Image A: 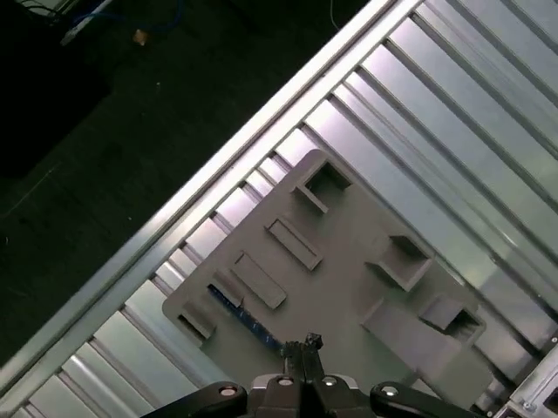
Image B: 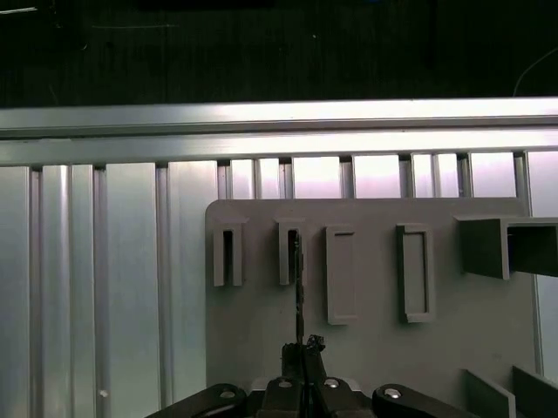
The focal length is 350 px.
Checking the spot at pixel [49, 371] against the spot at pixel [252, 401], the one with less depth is the spot at pixel [252, 401].
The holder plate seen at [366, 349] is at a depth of 21 centimetres.
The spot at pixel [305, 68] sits 105 centimetres from the camera.
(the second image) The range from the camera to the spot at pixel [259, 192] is 22 centimetres.
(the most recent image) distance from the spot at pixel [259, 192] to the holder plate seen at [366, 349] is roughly 12 centimetres
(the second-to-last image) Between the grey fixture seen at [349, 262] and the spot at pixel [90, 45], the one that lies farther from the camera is the spot at pixel [90, 45].
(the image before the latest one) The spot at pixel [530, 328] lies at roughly 33 centimetres from the camera.
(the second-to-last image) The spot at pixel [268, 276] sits 31 centimetres from the camera.
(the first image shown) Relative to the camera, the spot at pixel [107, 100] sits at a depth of 116 centimetres.
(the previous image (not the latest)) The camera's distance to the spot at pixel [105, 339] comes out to 31 centimetres.
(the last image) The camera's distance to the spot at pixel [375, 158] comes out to 22 centimetres.
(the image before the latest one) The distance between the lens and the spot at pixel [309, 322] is 31 centimetres.
